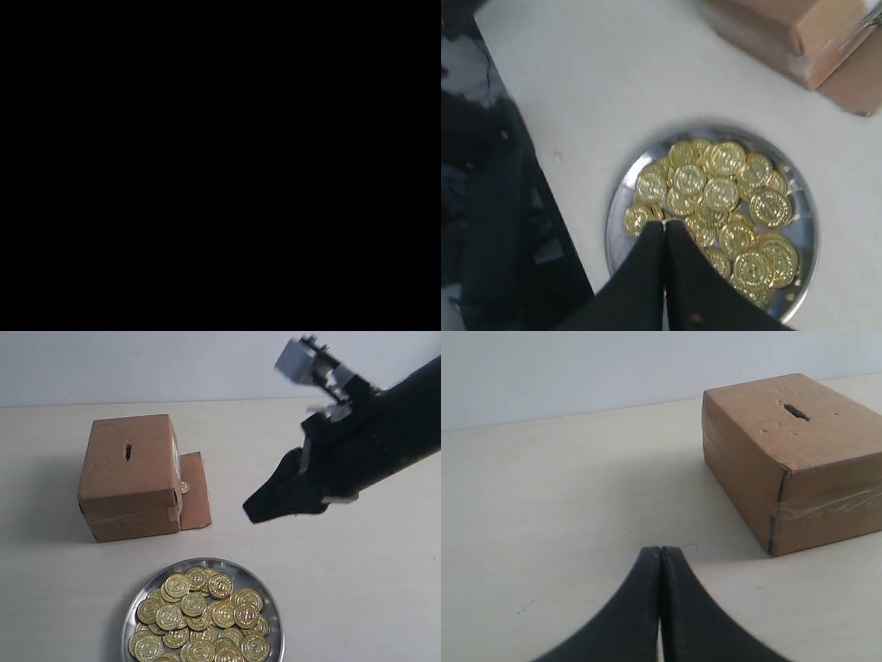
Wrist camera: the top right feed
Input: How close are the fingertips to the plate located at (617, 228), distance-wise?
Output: I'd put it at 24.6 centimeters.
